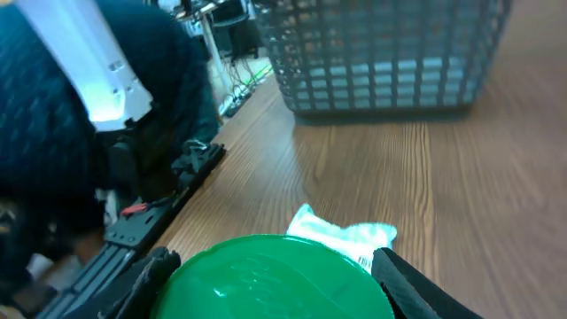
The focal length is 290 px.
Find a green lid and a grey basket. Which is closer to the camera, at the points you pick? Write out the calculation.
Green lid: pixel (264, 276), depth: about 8.6 cm
Grey basket: pixel (368, 54), depth: about 45.0 cm
Comparison: 8.6 < 45.0
Answer: green lid
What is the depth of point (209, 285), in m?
0.084
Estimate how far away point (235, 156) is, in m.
0.587
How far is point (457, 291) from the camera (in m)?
0.299
